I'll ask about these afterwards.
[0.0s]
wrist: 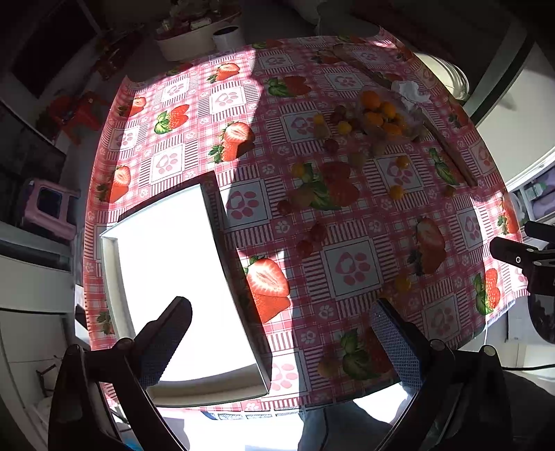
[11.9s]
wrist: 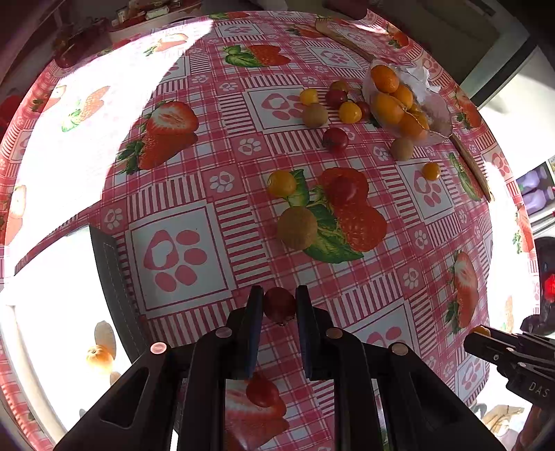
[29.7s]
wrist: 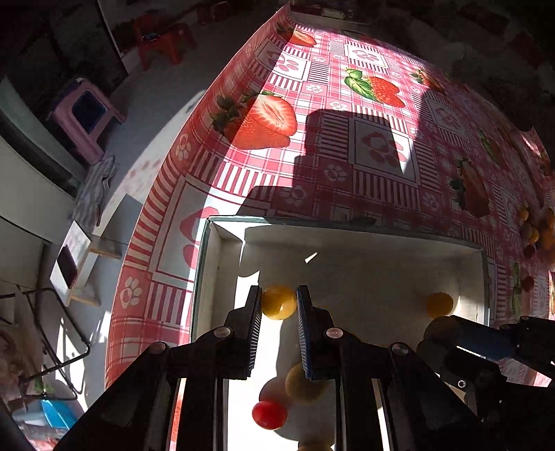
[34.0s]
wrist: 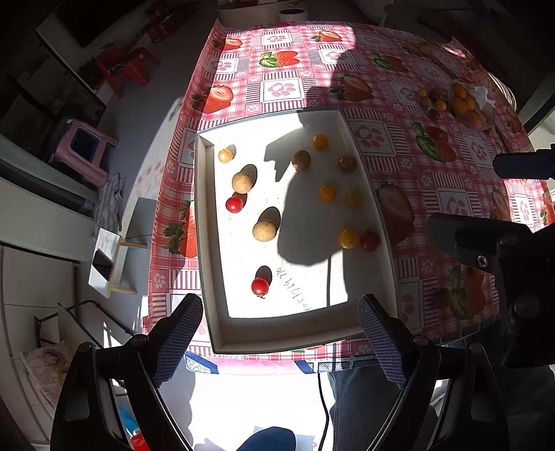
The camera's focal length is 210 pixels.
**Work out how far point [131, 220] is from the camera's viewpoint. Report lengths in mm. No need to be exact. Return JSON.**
{"value_mm": 928}

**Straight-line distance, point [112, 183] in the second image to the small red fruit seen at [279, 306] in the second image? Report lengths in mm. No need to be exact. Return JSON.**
{"value_mm": 171}

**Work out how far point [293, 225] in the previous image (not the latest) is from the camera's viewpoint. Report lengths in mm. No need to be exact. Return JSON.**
{"value_mm": 113}

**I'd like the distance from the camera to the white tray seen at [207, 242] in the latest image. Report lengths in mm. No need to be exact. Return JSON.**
{"value_mm": 258}

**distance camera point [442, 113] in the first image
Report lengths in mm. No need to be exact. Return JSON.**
{"value_mm": 316}

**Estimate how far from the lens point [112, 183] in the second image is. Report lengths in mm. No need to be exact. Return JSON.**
{"value_mm": 141}

